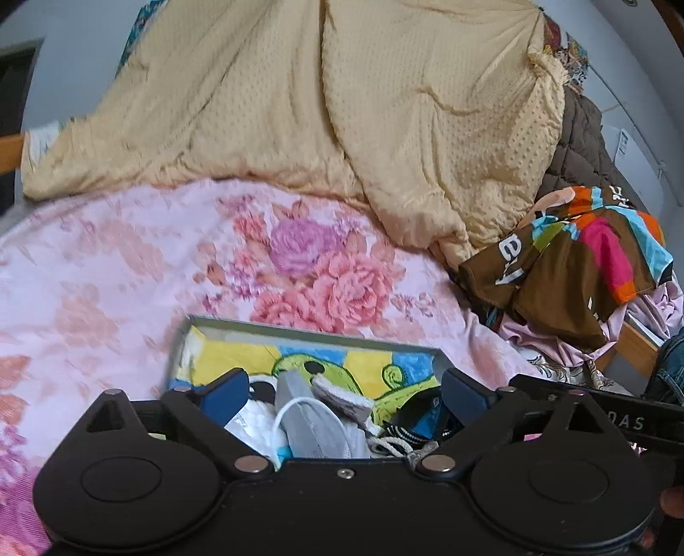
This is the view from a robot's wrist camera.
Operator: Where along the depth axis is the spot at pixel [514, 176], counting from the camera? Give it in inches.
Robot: 24.7 inches.
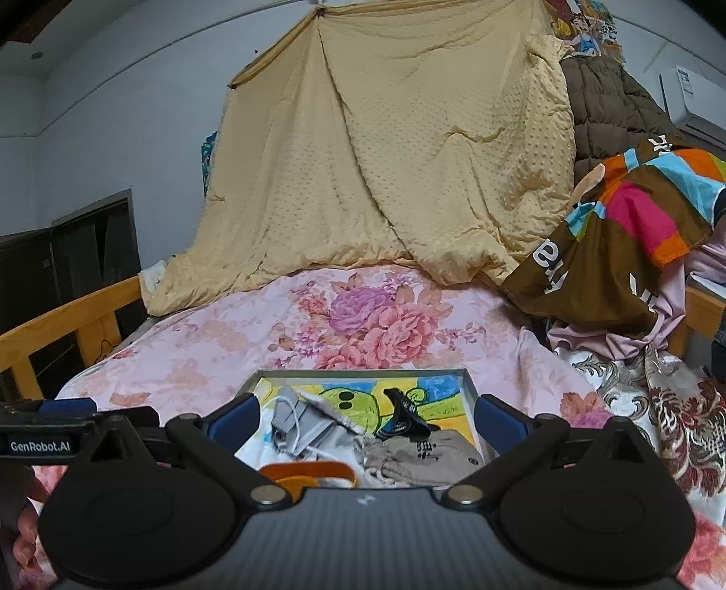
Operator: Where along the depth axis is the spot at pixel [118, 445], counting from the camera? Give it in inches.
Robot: 2.5 inches.
